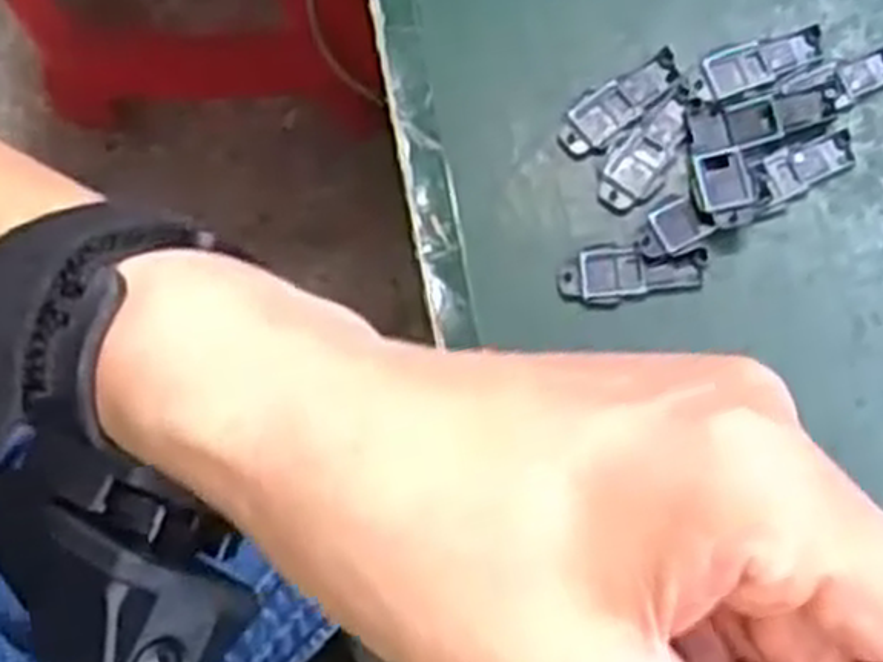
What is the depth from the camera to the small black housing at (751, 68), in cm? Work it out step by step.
Opposite edges: (697, 82), (821, 50)
Actual size parallel to the image plane ≈ 3.7 cm
Size in the image = √((821 - 697)² + (82 - 50)²) = 128 px
Focal length ≈ 1210 px
Distance from the camera = focal length × actual size / size in the image = 1210 × 3.7 / 128 = 35.0 cm
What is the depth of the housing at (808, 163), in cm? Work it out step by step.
Opposite edges: (763, 185), (851, 146)
Actual size parallel to the image plane ≈ 2.7 cm
Size in the image = √((851 - 763)² + (185 - 146)²) = 96 px
Distance from the camera = focal length × actual size / size in the image = 1210 × 2.7 / 96 = 34.0 cm
